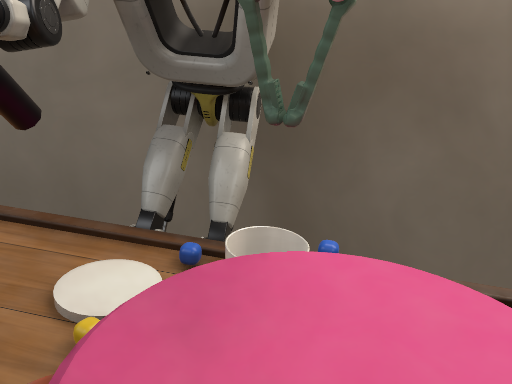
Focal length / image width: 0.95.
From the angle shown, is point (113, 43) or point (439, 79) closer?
point (439, 79)

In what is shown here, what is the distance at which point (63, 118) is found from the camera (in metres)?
1.83

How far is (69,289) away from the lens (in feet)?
1.84

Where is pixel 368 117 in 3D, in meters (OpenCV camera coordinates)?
(0.362, -0.240, 1.573)

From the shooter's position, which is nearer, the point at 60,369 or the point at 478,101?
the point at 60,369

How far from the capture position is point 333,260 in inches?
17.94

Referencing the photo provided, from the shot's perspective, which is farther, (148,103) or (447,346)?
(148,103)

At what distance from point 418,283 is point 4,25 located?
0.75 m

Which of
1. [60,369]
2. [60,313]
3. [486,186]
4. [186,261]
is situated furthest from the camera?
[486,186]

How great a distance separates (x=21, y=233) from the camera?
714 millimetres

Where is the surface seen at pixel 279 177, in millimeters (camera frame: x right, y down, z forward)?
(82, -51, 1714)

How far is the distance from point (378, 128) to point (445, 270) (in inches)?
21.79

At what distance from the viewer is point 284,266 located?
17.32 inches

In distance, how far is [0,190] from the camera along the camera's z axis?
2.02 metres

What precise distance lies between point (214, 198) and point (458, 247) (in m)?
0.89

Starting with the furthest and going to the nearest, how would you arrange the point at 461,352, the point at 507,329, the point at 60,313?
the point at 60,313 → the point at 507,329 → the point at 461,352

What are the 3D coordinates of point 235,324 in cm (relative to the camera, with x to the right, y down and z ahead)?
(-1.5, 9.7, 35.7)

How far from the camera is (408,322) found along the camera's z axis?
37.2cm

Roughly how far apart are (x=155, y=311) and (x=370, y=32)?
1328 mm

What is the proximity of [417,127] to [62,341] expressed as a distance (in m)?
1.31

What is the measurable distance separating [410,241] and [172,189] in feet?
2.79

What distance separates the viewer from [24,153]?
6.324ft

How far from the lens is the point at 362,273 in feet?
1.43
